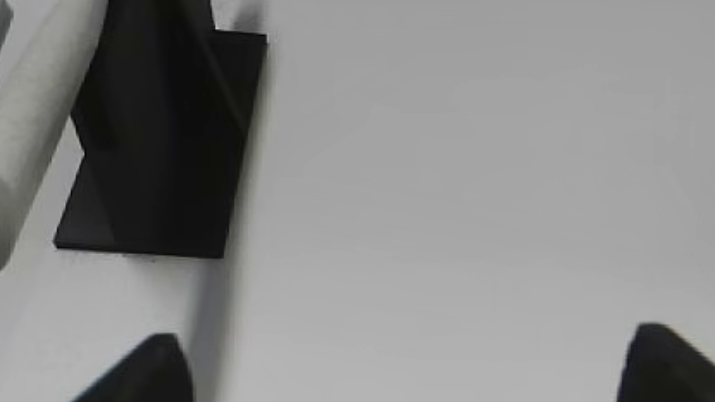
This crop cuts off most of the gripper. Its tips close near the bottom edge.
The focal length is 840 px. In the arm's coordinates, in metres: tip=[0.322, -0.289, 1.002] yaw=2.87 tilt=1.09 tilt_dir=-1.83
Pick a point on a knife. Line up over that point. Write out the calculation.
Knife: pixel (31, 123)
Spot straight below the gripper: below the image
Gap right in the image ≈ -0.112 m
Gap up in the image ≈ 0.126 m
Image right, in the arm's axes = (cos(yaw), sin(yaw)) = (cos(2.87), sin(2.87)) = (-0.963, 0.268)
Image up, in the arm's axes = (-sin(yaw), cos(yaw)) = (-0.268, -0.963)
Move = gap right × image right + gap up × image up = -0.112 × (-0.963, 0.268) + 0.126 × (-0.268, -0.963) = (0.074, -0.151) m
Target = tip + move = (0.322, -0.289) + (0.074, -0.151) = (0.396, -0.440) m
Length of the move = √(0.074² + (-0.151)²) = 0.168 m
Already lined up (within 0.02 m)? 0.168 ≥ 0.02, so no
